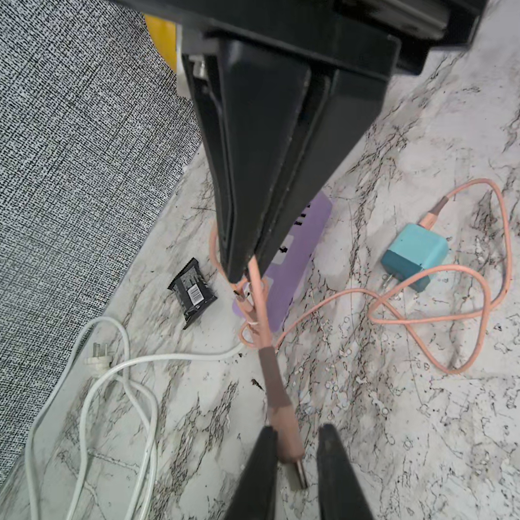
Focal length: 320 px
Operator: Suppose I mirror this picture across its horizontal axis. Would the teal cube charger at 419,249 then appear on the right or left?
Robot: right
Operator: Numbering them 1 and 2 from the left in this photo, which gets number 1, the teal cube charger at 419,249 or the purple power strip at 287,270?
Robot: the purple power strip
